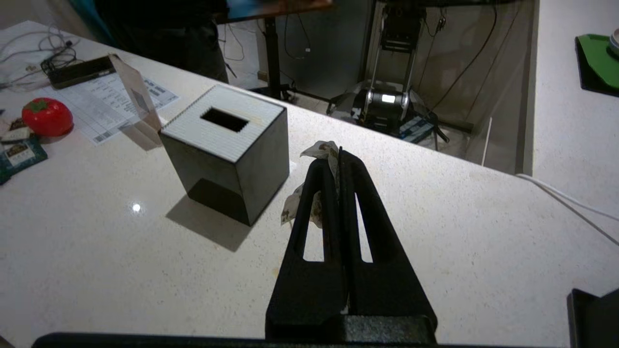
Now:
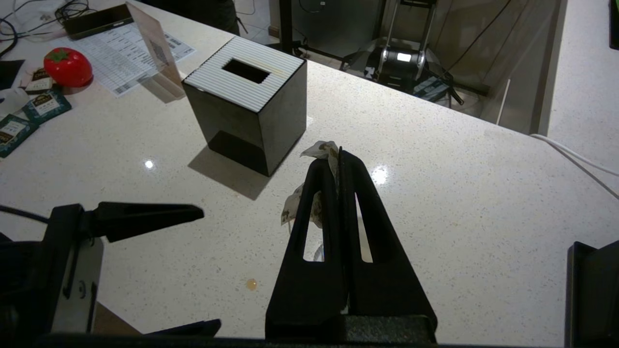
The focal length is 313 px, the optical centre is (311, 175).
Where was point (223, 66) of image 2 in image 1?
[202, 116]
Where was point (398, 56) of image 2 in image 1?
[383, 97]
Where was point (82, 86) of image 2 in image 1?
[61, 135]
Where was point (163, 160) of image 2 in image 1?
[139, 210]
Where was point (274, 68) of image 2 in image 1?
[253, 117]
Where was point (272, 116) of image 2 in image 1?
[252, 165]
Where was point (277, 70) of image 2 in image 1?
[256, 118]
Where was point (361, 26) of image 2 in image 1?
[346, 70]
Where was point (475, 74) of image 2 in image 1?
[458, 112]
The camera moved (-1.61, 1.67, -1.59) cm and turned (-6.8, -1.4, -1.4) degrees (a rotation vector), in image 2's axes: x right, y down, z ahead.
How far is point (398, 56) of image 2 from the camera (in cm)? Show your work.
Match in image 1: (383, 97)
Lens distortion: small
Corrected for the turn = (383, 97) rotated by (6.8, 1.4, 1.4) degrees = (396, 58)
Shift in x = 396 - 398 = -2 px, too small to triangulate
Depth by eye ~ 136.1 cm
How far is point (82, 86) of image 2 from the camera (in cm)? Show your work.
Match in image 1: (61, 135)
Lens distortion: small
Corrected for the turn = (61, 135) rotated by (6.8, 1.4, 1.4) degrees = (69, 92)
Shift in x = 69 - 82 = -13 px
Pixels from centre = 69 - 311 = -242 px
Depth = (focal length * move right - pixels from centre * move ahead) / shift = (313 * (-1.61) - (-242) * (-1.59)) / (-13) = (-503.93 - 384.78) / (-13) = -888.71 / (-13) = 68.4 cm
